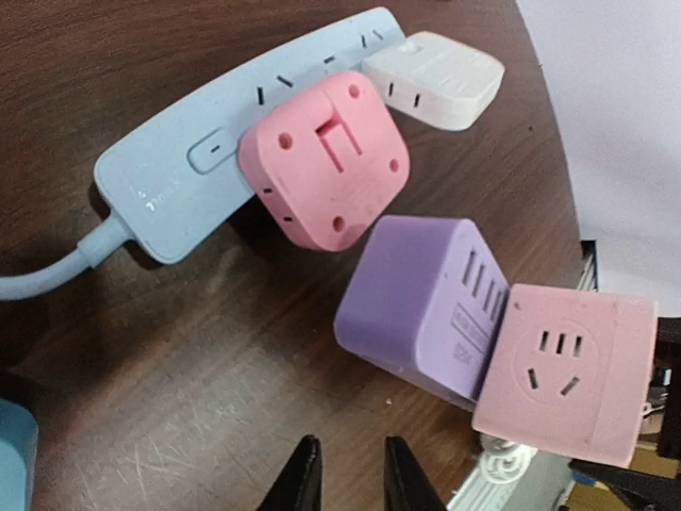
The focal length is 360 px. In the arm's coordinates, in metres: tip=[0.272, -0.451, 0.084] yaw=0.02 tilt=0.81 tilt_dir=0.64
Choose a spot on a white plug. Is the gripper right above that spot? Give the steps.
White plug: pixel (431, 77)
Going straight down, the gripper lands at: (244, 385)
Offset right in the image ≈ 0.051 m
Offset up in the image ≈ 0.133 m
Image right, in the arm's axes = (cos(yaw), sin(yaw)) = (cos(0.02), sin(0.02)) = (1.000, 0.020)
Image up, in the arm's axes = (-sin(yaw), cos(yaw)) = (-0.020, 1.000)
Move = offset right × image right + offset up × image up = 0.051 × (1.000, 0.020) + 0.133 × (-0.020, 1.000) = (0.048, 0.134) m
Goal = tip + move = (0.272, -0.451) + (0.048, 0.134) = (0.320, -0.317) m
Length of the move = √(0.048² + 0.134²) = 0.142 m
Lined up (within 0.02 m)? 0.142 ≥ 0.02, so no
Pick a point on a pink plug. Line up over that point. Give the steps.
Pink plug: pixel (325, 160)
Going straight down, the gripper lands at: (244, 385)
Offset right in the image ≈ 0.011 m
Offset up in the image ≈ 0.091 m
Image right, in the arm's axes = (cos(yaw), sin(yaw)) = (cos(0.02), sin(0.02)) = (1.000, 0.020)
Image up, in the arm's axes = (-sin(yaw), cos(yaw)) = (-0.020, 1.000)
Move = offset right × image right + offset up × image up = 0.011 × (1.000, 0.020) + 0.091 × (-0.020, 1.000) = (0.009, 0.091) m
Goal = tip + move = (0.272, -0.451) + (0.009, 0.091) = (0.281, -0.360) m
Length of the move = √(0.009² + 0.091²) = 0.091 m
Already lined up (within 0.02 m)? 0.091 ≥ 0.02, so no
